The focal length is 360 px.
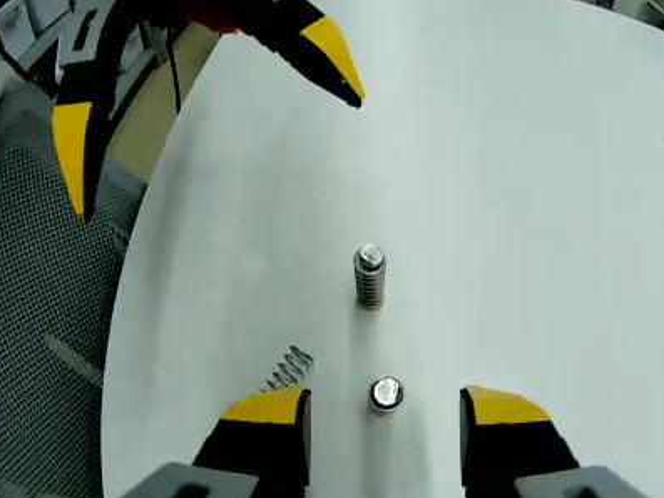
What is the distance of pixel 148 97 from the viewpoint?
5.494ft

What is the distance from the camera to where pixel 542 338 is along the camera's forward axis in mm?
191

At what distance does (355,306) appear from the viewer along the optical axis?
0.712 ft

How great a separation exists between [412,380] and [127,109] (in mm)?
2066

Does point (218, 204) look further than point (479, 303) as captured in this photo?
Yes

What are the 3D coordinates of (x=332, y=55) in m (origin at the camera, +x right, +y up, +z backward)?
(-0.003, 0.091, -0.150)

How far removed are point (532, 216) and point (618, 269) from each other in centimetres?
8.4

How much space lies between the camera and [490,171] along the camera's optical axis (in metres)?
0.259

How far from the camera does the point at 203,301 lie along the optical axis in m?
0.228

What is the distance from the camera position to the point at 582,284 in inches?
7.99

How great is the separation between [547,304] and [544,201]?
89 mm

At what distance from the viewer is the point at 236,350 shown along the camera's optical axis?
0.689ft

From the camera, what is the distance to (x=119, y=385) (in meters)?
0.202

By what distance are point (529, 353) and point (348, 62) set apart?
0.650 ft

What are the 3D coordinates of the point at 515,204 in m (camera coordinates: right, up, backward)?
(0.140, 0.033, -0.242)

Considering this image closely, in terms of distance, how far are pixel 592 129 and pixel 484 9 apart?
0.300 m

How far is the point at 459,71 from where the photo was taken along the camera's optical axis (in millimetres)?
331

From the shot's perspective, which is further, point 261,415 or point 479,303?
point 479,303

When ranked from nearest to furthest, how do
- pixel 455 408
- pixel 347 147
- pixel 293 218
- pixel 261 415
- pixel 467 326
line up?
pixel 261 415, pixel 455 408, pixel 467 326, pixel 293 218, pixel 347 147

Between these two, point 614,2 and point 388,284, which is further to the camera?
point 614,2

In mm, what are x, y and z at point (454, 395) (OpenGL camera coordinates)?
(68, -86, -183)

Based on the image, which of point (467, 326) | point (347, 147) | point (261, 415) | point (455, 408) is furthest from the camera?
point (347, 147)

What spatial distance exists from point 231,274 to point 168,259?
0.057 metres
